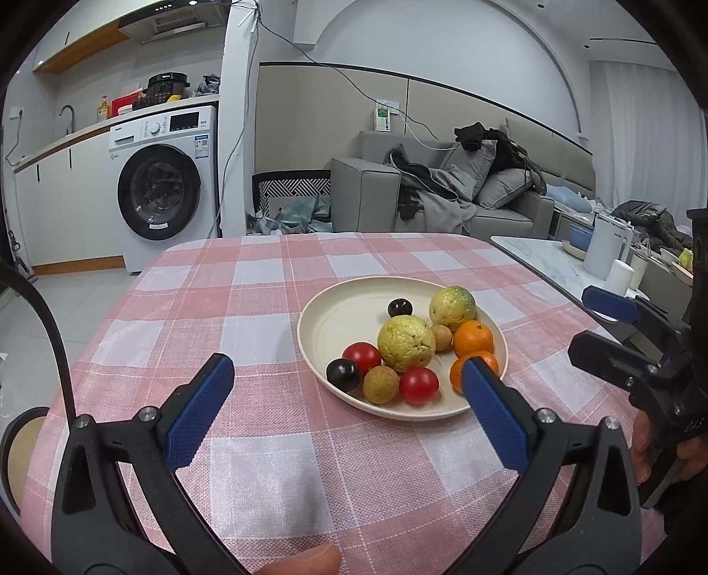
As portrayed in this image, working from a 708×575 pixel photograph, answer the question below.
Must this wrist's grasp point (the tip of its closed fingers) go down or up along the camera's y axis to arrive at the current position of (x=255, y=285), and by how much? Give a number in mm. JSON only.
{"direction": "up", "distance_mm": 23}

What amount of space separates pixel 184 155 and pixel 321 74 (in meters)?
1.068

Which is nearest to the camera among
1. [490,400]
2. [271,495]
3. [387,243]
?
[490,400]

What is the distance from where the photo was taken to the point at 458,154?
57.44 inches

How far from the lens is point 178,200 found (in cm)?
118.5

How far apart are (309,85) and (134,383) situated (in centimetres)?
186.7

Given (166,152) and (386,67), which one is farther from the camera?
(386,67)

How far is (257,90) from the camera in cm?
139.5

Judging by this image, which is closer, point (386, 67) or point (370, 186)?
point (370, 186)

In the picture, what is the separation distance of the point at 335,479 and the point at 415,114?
2.071 m

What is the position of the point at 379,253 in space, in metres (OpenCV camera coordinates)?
(0.056, -0.041, 0.467)

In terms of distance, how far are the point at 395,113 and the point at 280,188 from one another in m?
0.952

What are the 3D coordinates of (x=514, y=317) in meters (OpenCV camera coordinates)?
(0.221, 0.054, 0.307)

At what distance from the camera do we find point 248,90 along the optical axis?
1040mm

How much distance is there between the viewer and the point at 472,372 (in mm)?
98

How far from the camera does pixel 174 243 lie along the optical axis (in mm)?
1181

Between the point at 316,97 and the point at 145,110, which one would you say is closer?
the point at 145,110

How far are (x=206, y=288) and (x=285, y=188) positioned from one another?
5.039ft

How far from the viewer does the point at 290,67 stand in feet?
4.489

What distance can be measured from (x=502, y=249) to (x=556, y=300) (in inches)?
21.92

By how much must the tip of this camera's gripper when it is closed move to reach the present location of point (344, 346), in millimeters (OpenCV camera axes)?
(-2, 30, 117)

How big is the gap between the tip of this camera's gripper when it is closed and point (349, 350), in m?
0.081

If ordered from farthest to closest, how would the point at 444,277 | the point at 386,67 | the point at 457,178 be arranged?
1. the point at 386,67
2. the point at 457,178
3. the point at 444,277

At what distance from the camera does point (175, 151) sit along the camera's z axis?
96.5 centimetres

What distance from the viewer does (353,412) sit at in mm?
188

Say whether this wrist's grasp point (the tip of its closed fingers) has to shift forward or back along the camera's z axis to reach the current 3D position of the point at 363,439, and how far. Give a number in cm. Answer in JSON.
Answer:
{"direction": "forward", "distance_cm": 3.4}

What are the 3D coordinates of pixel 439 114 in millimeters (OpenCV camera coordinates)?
(696, -1216, 1690)
